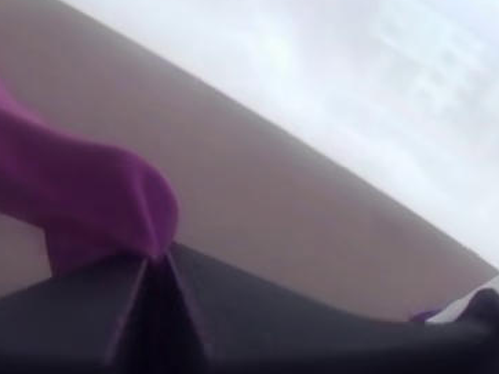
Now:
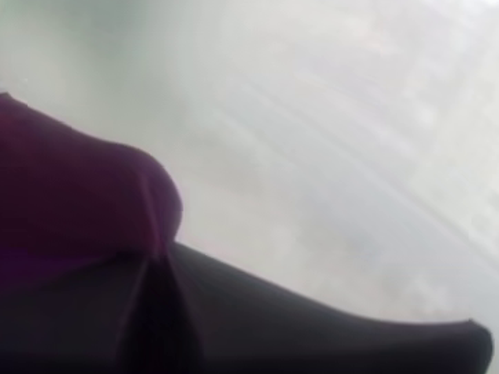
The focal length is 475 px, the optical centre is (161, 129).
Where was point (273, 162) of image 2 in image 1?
out of view
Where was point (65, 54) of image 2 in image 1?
out of view
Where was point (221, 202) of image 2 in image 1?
out of view
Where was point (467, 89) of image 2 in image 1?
out of view
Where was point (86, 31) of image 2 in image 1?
out of view
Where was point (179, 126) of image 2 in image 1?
out of view
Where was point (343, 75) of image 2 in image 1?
out of view
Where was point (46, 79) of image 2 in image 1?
out of view
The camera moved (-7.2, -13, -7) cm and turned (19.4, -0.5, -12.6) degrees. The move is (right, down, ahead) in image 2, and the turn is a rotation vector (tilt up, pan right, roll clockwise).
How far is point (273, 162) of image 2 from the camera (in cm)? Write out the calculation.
Match in image 1: out of view, so can't triangulate
Estimated depth ≈ 68.1 cm
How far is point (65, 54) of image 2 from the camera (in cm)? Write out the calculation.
Match in image 1: out of view, so can't triangulate
Estimated depth ≈ 96.7 cm
